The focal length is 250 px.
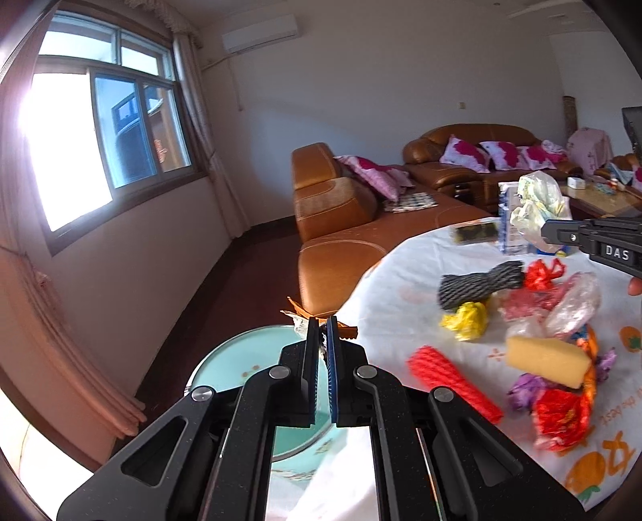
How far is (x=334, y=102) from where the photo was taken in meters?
2.25

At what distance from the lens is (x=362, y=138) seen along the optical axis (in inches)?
96.02

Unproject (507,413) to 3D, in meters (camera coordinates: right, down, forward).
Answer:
(0.172, 0.139, 0.147)

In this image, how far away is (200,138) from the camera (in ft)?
6.54

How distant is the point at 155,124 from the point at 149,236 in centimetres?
113.8

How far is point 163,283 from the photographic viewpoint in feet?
4.34

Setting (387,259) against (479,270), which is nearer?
(479,270)

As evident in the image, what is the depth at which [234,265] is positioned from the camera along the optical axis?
7.389 feet

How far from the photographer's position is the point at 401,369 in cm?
23.0

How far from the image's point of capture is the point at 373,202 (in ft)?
4.55

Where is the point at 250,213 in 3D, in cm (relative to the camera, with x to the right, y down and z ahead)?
(-81.3, -57.2, 271.6)

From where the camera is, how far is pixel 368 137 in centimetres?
243.3

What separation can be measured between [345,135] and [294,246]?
4.386ft

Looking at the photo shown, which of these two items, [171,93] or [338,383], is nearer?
[338,383]

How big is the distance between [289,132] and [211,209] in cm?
116.0

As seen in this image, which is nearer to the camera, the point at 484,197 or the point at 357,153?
the point at 484,197

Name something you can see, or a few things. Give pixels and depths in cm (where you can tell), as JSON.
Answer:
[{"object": "pale green basin", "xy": [241, 361], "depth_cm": 36.8}, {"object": "white tablecloth", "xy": [405, 281], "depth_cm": 37.2}, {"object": "red net roll", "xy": [454, 381]}, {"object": "orange-brown wrapper", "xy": [299, 311]}]

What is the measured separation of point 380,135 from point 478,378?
2.75 metres
